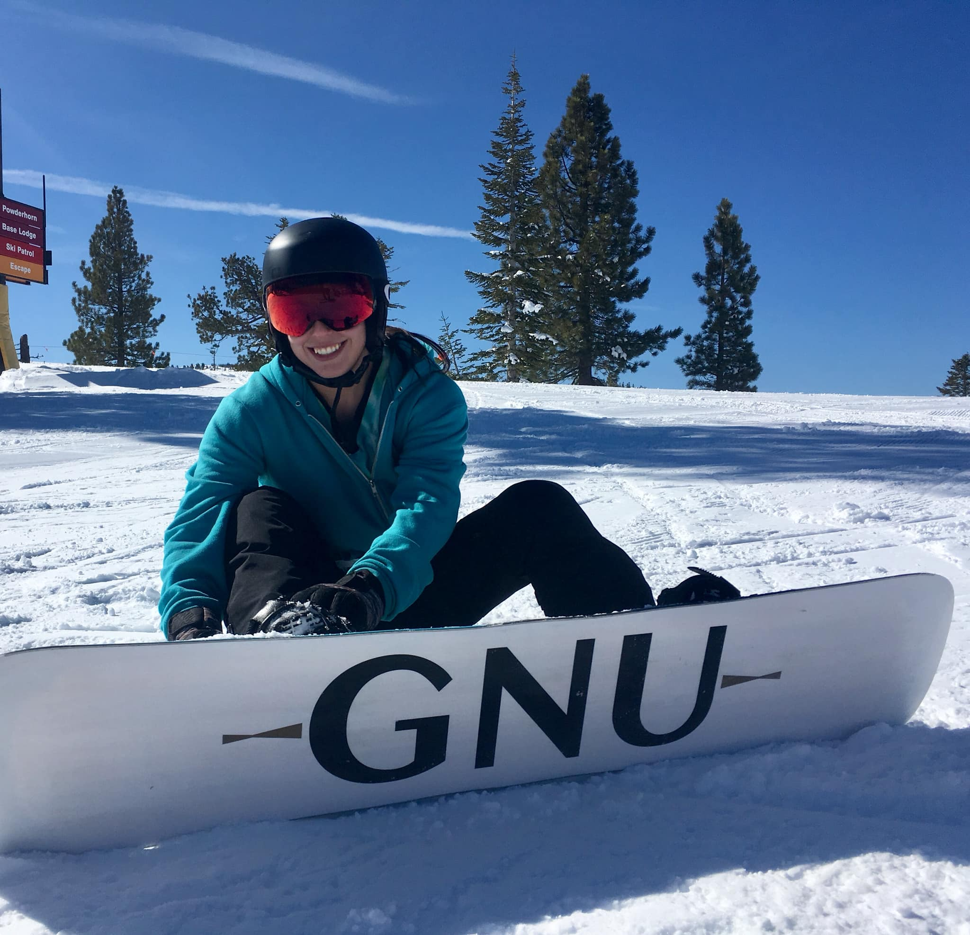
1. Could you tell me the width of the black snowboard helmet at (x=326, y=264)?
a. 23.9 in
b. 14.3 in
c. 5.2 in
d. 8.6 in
d
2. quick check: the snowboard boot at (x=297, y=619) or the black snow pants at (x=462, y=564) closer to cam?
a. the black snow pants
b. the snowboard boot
b
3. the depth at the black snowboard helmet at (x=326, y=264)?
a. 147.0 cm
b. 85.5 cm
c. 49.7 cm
a
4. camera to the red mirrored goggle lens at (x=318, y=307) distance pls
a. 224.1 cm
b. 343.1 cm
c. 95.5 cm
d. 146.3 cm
d
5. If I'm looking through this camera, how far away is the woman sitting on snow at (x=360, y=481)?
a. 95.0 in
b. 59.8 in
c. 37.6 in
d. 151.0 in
b
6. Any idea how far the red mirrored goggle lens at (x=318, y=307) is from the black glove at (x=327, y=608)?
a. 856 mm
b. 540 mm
b
